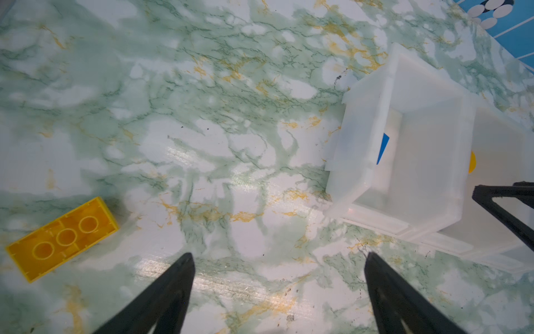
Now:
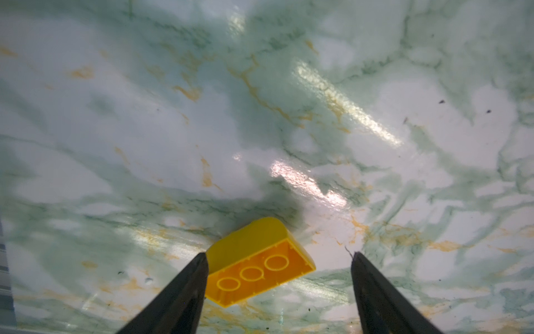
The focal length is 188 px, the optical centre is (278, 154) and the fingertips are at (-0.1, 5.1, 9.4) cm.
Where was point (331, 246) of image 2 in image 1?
[154, 230]
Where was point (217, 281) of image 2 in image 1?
[34, 248]
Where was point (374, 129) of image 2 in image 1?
[153, 142]
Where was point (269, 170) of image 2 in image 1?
[95, 172]
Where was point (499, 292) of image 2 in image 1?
[324, 262]
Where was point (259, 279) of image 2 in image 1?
[72, 243]
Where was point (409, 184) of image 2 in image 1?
[189, 171]
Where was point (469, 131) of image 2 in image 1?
[205, 138]
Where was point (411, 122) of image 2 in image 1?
[171, 137]
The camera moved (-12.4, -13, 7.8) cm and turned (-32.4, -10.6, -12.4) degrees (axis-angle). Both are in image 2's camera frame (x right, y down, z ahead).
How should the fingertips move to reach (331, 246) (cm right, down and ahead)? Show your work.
Same point in image 1: (154, 230)
Lens distortion: small
Corrected for the turn = (154, 230) rotated by (32.4, 10.6, 12.4) degrees = (201, 97)
Parallax in y = 97 − 246 = -149 px
Pixels from centre = 97 − 154 = -57 px
Depth = (focal length × move down − pixels from centre × move ahead) / parallax = (188 × (-13) − (-57) × 7.8) / (-149) = (-2444 − (-444.6)) / (-149) = -1999.4 / (-149) = 13.4 cm
Right of the camera ≈ 3.8 cm
Down from the camera ≈ 6.1 cm
Offset = (right, down, depth) − fingertips = (3.8, 6.1, 13.4) − (-0.1, 5.1, 9.4) = (3.9, 1.0, 4.0) cm
Between the fingers? no
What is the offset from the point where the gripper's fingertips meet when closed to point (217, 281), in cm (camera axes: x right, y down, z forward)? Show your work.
Same point in image 1: (34, 248)
Lens distortion: small
Corrected for the turn = (34, 248) rotated by (32.4, 10.6, 12.4) degrees = (114, 90)
Parallax in y = 90 − 281 = -191 px
Pixels from centre = 90 − 154 = -64 px
Depth = (focal length × move down − pixels from centre × move ahead) / parallax = (188 × (-13) − (-64) × 7.8) / (-191) = (-2444 − (-499.2)) / (-191) = -1944.8 / (-191) = 10.2 cm
Right of the camera ≈ -3.3 cm
Down from the camera ≈ 6.5 cm
Offset = (right, down, depth) − fingertips = (-3.3, 6.5, 10.2) − (-0.1, 5.1, 9.4) = (-3.2, 1.4, 0.8) cm
Between the fingers? maybe
